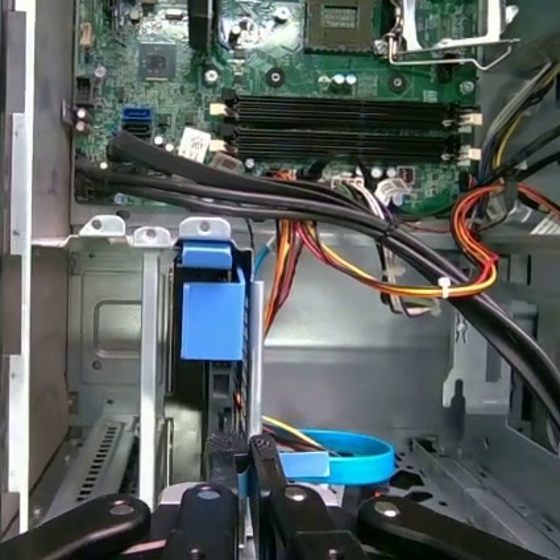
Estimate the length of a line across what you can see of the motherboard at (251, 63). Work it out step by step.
Actual size ≈ 24.3 cm
Edge pixels: (75, 58), (475, 70)
Size in pixels = √((475 − 75)² + (70 − 58)²) = 400 px
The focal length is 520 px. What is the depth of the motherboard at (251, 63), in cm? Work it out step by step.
Distance = focal length × actual size / size in pixels = 520 × 24.3 / 400 = 31.6 cm
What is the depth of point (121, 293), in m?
0.329
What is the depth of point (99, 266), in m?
0.329
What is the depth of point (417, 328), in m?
0.339
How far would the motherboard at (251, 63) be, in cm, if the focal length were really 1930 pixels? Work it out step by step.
Distance = focal length × actual size / size in pixels = 1930 × 24.3 / 400 = 117.2 cm
